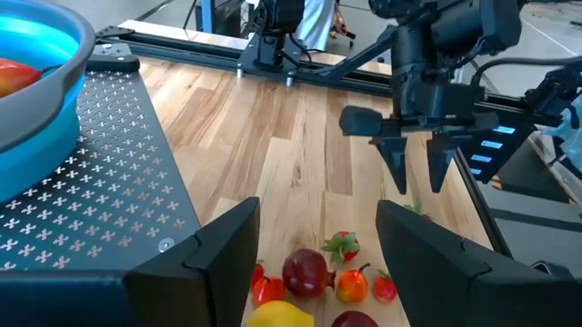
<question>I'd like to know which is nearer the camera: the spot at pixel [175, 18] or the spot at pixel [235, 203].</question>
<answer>Closer: the spot at pixel [235, 203]</answer>
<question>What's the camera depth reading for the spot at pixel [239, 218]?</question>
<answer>Looks like 8.6 centimetres.</answer>
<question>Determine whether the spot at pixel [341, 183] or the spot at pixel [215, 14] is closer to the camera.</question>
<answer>The nearer one is the spot at pixel [341, 183].</answer>
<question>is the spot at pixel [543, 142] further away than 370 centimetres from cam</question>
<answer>No.</answer>
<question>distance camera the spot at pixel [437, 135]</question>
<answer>Roughly 37.3 centimetres from the viewpoint.</answer>
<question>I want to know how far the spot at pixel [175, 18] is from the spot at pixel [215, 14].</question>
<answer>Looks like 157.0 centimetres.</answer>
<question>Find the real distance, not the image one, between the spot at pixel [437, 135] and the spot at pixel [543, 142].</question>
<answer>Around 285.9 centimetres.</answer>
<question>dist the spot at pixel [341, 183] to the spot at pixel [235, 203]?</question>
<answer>About 16.0 centimetres.</answer>
